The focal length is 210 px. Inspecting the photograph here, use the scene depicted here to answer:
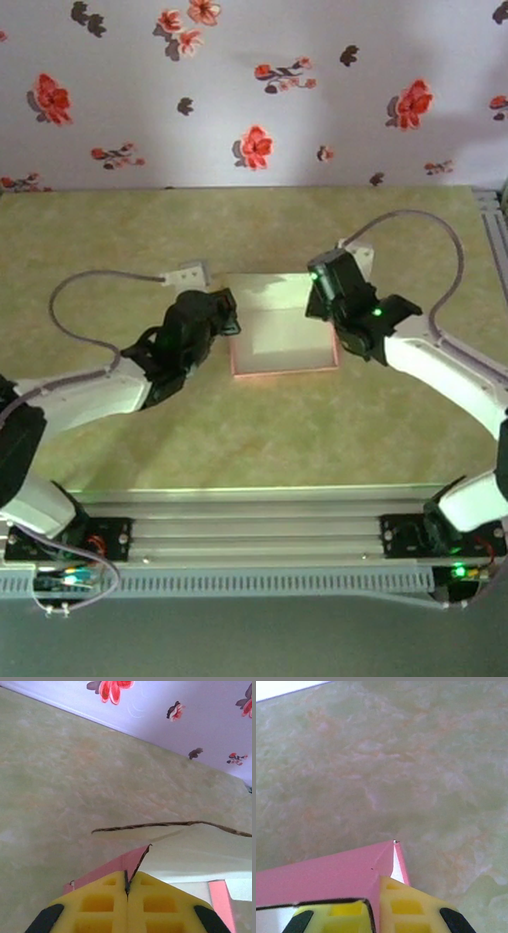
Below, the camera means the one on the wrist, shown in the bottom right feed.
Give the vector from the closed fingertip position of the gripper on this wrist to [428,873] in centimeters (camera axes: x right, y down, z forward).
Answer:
(5.8, 4.2, 15.4)

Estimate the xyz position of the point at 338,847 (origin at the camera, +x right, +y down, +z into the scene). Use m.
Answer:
(-0.059, 0.054, 0.274)

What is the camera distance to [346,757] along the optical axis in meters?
0.331

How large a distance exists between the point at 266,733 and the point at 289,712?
6.1 centimetres

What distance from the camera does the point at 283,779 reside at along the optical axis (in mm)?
331

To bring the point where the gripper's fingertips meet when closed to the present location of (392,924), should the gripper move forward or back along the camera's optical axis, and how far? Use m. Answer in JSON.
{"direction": "back", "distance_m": 0.036}

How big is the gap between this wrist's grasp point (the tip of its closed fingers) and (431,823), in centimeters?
19.0

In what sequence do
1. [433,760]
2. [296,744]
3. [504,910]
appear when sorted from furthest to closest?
[296,744]
[433,760]
[504,910]

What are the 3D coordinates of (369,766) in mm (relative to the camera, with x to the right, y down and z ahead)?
(-19, -63, 318)

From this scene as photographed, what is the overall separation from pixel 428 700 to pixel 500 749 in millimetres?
146

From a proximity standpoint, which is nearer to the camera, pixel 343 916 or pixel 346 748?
pixel 343 916

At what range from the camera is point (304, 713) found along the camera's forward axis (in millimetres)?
386

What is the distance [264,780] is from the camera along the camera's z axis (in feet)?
1.105

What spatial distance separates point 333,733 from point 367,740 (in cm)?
6.7

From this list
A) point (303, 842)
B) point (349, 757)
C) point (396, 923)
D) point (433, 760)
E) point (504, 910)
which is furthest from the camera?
point (349, 757)

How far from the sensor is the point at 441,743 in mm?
317

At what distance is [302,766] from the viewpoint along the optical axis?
0.337m

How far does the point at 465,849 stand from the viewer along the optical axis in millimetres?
252

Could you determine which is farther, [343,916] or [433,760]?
[433,760]

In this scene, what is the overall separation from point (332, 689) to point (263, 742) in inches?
6.80

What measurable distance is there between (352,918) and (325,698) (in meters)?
0.430

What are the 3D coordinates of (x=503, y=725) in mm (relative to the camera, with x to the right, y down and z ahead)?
(183, -123, 314)

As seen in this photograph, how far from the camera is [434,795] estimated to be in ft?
0.935

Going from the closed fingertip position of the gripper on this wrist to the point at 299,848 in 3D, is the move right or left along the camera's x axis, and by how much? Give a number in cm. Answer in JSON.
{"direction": "left", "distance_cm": 11.3}

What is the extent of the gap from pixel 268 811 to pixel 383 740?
21.6 centimetres

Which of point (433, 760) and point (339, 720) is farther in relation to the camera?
point (339, 720)

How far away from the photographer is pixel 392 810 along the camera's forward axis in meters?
0.285
